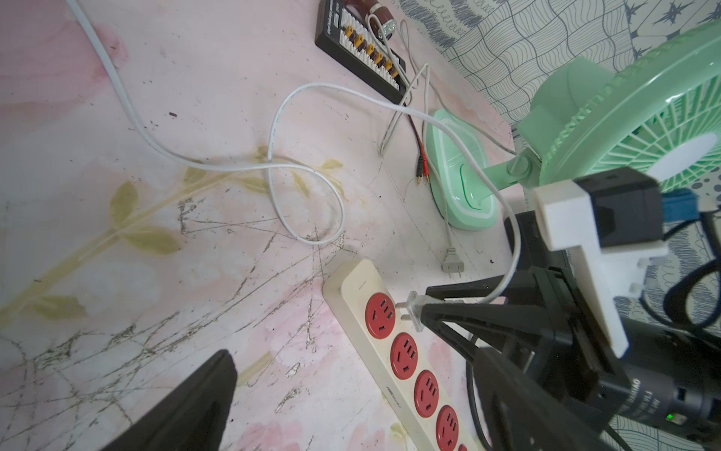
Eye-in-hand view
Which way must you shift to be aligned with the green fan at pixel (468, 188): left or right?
Right
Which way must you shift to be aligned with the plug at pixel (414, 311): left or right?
Right
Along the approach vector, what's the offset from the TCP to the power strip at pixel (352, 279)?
111 millimeters
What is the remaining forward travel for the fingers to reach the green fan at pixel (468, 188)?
333 millimeters
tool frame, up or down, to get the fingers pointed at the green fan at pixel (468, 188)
Down
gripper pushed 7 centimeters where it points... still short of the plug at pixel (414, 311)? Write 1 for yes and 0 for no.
1
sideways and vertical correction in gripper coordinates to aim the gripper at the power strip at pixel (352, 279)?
3 millimeters left, 54 millimeters down
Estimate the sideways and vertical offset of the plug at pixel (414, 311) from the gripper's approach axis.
48 millimeters right, 68 millimeters down
